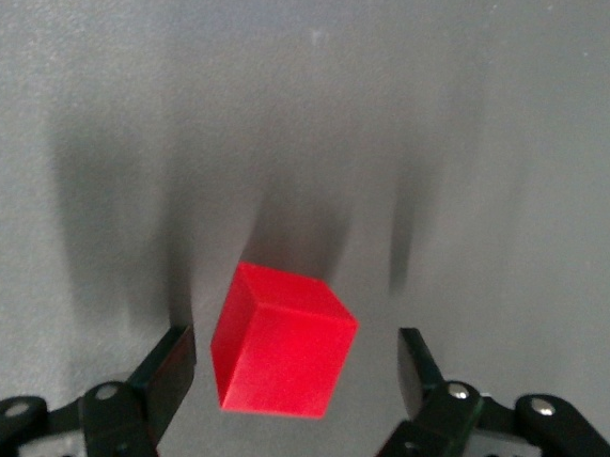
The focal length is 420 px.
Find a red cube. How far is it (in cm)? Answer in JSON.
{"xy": [283, 336], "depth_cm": 11.7}
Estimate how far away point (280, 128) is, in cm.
14.3
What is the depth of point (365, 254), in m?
0.164
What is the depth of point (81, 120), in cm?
12.4
